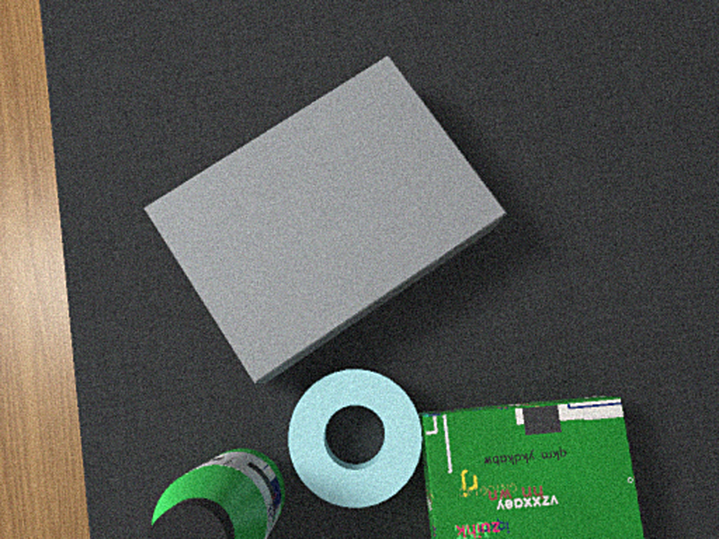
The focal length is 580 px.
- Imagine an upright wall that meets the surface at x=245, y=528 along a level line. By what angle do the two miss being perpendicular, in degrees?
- 63°
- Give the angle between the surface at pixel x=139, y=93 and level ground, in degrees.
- 0°
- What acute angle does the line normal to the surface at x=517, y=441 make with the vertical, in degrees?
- 0°
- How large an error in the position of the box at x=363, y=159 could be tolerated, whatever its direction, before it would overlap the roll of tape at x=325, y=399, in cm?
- 1.6 centimetres
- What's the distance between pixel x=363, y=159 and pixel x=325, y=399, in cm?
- 12.6 centimetres
